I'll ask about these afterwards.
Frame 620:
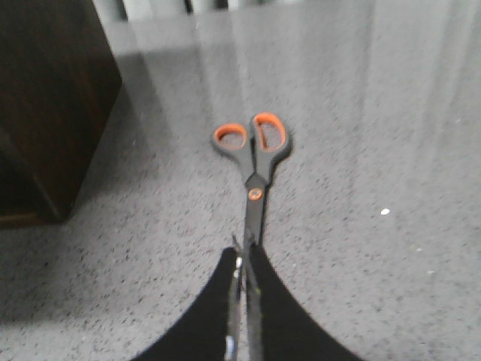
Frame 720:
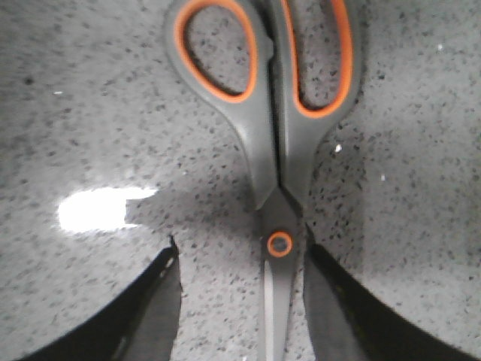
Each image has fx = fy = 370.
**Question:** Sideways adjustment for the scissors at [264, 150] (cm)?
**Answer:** 0.9cm right

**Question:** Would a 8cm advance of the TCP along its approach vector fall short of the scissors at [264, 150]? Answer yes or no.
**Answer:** no

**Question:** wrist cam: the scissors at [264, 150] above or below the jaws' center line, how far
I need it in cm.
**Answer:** 2.6cm up

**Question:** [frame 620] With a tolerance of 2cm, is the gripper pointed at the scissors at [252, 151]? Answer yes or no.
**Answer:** no

